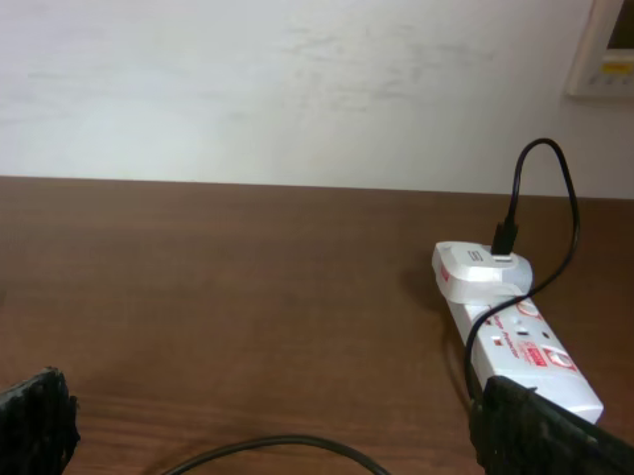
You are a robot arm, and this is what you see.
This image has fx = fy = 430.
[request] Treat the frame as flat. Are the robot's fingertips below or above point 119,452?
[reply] above
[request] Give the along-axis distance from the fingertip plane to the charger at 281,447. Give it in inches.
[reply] 4.6
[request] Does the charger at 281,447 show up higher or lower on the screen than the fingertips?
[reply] lower
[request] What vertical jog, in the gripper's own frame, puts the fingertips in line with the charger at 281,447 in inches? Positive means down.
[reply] 6.3
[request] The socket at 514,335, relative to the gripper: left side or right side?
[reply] right
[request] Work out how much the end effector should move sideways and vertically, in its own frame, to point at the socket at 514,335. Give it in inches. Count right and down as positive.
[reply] 7.0, 5.1
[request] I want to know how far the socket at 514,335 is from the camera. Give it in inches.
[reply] 12.6
